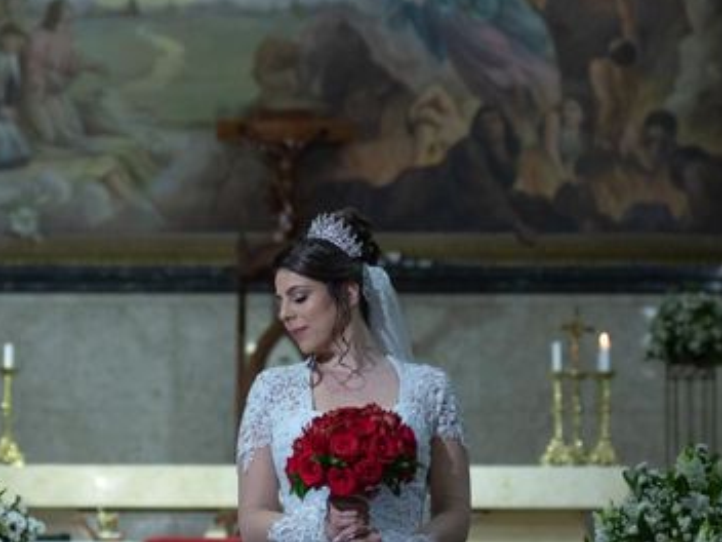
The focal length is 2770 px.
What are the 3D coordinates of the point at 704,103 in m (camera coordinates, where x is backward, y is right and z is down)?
(-19.66, 2.43, -1.18)

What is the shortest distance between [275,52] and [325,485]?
1278 cm

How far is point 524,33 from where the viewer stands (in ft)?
64.2

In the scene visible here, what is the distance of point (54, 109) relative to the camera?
19394mm

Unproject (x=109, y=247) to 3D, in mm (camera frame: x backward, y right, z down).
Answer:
(-19291, -1753, -165)

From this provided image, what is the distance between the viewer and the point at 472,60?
19.5 metres

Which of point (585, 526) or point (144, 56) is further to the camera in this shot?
point (144, 56)

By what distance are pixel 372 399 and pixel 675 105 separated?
12505 mm

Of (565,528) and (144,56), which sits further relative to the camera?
(144,56)

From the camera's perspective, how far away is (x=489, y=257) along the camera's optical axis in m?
19.3

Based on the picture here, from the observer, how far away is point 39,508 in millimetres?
15797

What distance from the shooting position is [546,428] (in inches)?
757

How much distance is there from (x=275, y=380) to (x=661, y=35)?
1264 cm

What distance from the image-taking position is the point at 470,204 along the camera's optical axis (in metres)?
19.4

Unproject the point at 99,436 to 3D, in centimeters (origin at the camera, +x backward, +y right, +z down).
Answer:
(-1919, -182, 115)

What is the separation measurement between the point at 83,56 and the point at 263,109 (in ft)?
4.90

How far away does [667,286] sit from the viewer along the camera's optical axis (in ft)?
63.2

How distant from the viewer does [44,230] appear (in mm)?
19301

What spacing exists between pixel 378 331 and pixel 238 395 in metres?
9.55

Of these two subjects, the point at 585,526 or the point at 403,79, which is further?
the point at 403,79

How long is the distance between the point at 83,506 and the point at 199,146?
436cm
